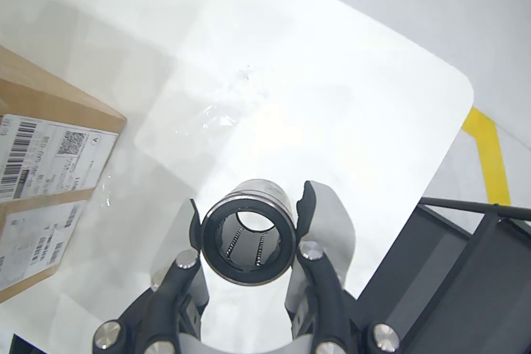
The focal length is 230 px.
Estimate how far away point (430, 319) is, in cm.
48.0
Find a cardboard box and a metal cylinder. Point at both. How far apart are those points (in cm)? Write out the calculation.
Cardboard box: at (35, 141), depth ≈ 17.4 cm
Metal cylinder: at (256, 260), depth ≈ 11.9 cm
Gap in the image plane ≈ 19.2 cm
Depth gap = 17.4 − 11.9 = 5.5 cm
Straight-line distance = √(gap in the image plane² + depth gap²) = √(19.2² + 5.5²) = 20.0 cm
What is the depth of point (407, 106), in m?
0.24
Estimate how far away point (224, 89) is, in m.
0.26
